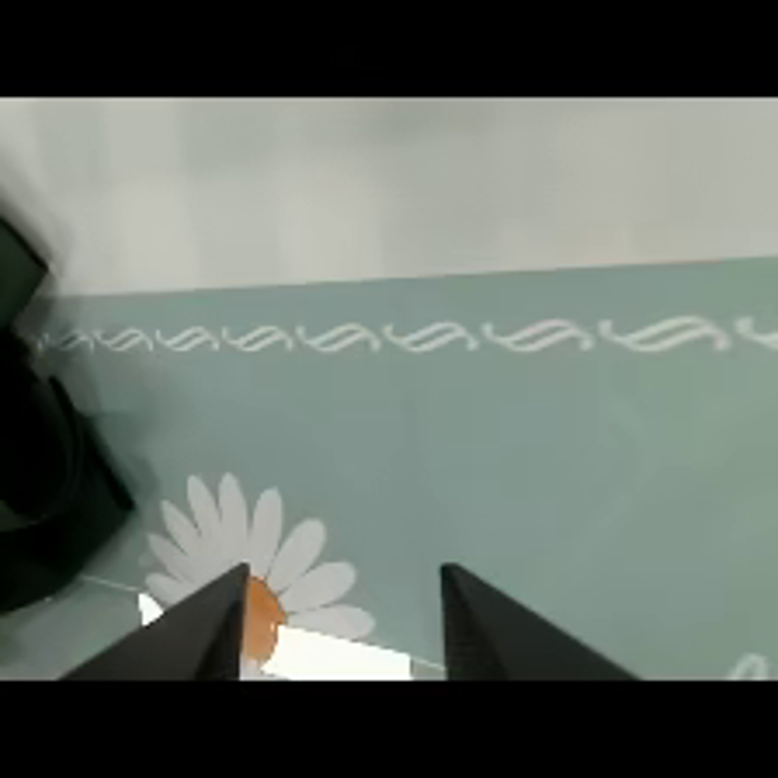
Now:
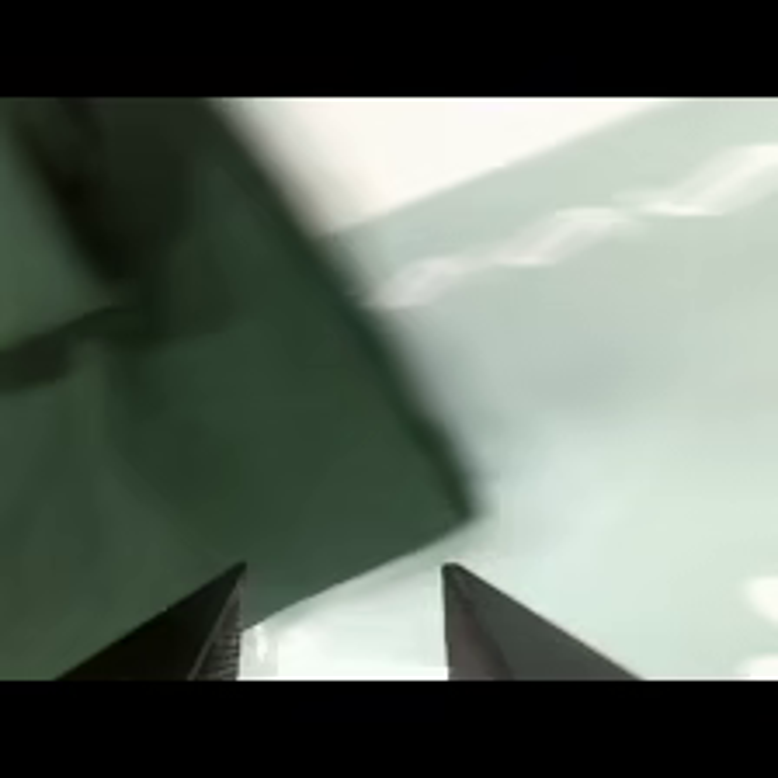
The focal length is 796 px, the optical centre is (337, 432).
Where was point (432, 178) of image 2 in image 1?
out of view
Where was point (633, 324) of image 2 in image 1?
out of view
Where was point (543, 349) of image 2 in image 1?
out of view
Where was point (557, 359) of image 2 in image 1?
out of view
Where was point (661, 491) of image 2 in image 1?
out of view
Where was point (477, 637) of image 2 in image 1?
on the gripper
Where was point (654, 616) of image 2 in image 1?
out of view
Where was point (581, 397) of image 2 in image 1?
out of view
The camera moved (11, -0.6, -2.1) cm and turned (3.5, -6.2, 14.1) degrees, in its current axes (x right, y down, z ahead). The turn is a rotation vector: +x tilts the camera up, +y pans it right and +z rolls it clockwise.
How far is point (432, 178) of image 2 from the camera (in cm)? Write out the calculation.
Same point in image 1: out of view, so can't triangulate
Estimated depth ≈ 19.6 cm
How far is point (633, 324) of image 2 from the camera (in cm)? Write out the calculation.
Same point in image 1: out of view, so can't triangulate
Estimated depth ≈ 17.9 cm
